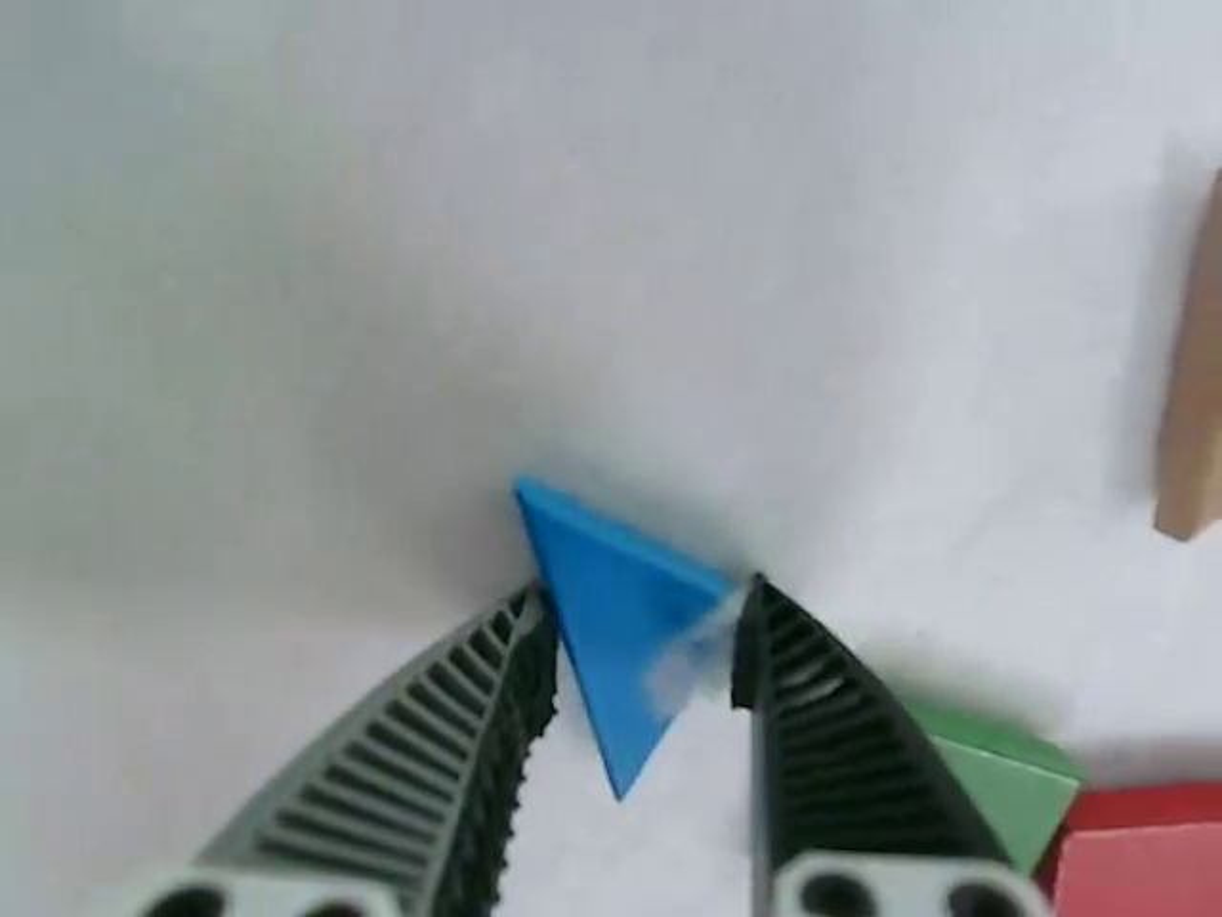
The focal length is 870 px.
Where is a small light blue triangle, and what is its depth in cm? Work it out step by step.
Position in the image: (611, 602)
Opposite edges: (563, 641), (731, 584)
Size in pixels = sqrt((731 - 563)**2 + (641 - 584)**2) = 177 px
True size ~ 2.5 cm
Distance = focal length * true size / size in pixels = 870 * 2.5 / 177 = 12.3 cm
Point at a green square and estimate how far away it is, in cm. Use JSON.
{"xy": [993, 784], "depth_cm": 12.9}
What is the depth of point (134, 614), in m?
0.124
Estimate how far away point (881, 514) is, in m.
0.122
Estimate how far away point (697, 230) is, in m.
0.107
